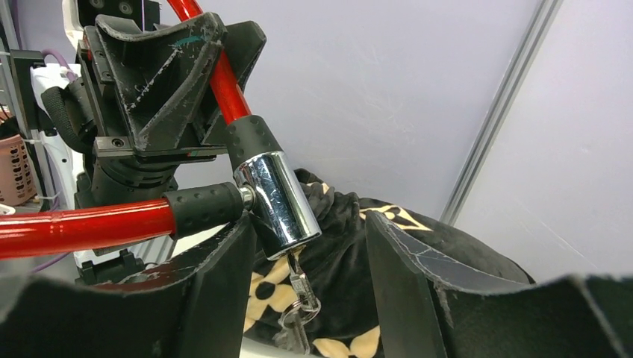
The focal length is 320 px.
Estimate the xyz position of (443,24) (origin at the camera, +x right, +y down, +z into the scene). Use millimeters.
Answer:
(267, -326, 669)

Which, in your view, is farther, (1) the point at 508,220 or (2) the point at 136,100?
(1) the point at 508,220

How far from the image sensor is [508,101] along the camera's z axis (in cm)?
74.4

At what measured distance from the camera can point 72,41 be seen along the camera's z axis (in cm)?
21.7

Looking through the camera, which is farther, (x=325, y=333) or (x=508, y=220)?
(x=508, y=220)

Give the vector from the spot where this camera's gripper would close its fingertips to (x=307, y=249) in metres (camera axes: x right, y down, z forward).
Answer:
(-0.010, 0.098, 0.385)

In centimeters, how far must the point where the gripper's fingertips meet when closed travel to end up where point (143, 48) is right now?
13.5

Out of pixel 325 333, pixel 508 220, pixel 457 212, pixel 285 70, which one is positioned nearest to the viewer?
pixel 325 333

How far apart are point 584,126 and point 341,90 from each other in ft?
1.52

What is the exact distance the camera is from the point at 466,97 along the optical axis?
0.76 meters

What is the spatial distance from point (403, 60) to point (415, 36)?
50 mm

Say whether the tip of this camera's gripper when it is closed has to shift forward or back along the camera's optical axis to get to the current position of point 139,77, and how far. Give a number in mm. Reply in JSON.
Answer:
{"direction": "forward", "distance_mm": 42}

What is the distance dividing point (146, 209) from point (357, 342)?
503 mm

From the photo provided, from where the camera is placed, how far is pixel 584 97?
1.912ft

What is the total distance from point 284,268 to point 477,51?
0.62 m

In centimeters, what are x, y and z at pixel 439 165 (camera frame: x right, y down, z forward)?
(32.7, -3.7, 84.7)

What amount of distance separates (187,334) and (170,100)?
12.0cm

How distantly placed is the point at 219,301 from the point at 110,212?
0.145 ft

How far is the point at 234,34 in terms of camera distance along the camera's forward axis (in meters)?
0.15

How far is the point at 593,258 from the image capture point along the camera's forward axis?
54.5 centimetres

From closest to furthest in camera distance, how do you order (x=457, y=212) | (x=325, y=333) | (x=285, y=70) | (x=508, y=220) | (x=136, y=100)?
(x=136, y=100)
(x=325, y=333)
(x=285, y=70)
(x=508, y=220)
(x=457, y=212)

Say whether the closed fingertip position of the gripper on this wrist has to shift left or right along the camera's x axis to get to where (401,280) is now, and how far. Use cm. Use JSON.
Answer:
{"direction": "right", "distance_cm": 2.7}

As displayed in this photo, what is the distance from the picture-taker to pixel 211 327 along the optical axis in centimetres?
8.7

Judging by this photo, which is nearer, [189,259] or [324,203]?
[189,259]

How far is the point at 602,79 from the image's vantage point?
0.56m

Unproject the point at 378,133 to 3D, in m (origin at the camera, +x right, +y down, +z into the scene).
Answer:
(0.155, -0.114, 0.781)

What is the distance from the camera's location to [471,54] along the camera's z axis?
0.70m
